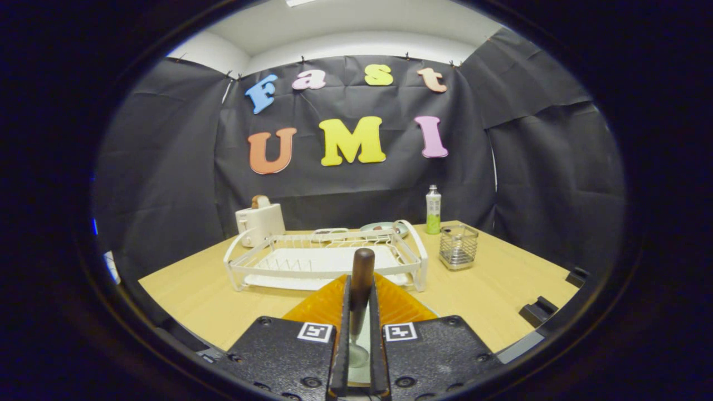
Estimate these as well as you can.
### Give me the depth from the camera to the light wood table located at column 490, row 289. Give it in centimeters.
I'd estimate 23.9 cm.

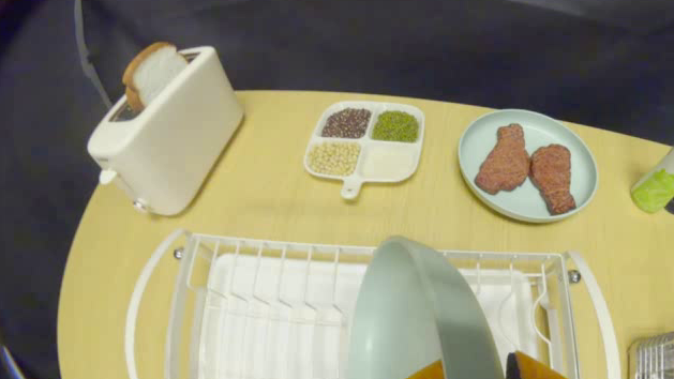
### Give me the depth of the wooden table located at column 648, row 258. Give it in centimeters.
I'd estimate 31.2 cm.

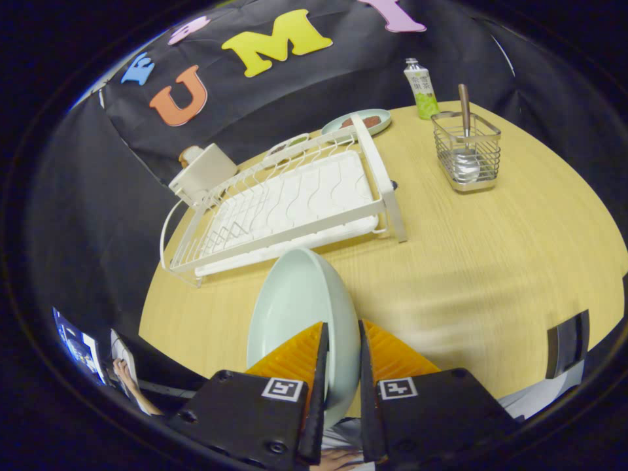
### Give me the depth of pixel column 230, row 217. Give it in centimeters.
I'd estimate 45.2 cm.

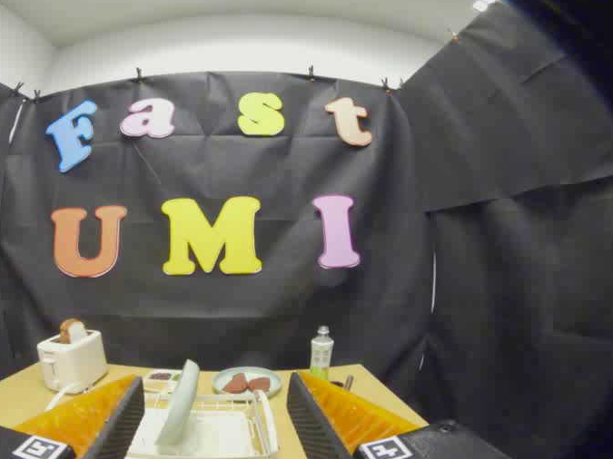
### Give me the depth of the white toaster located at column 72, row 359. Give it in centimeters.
I'd estimate 47.2 cm.

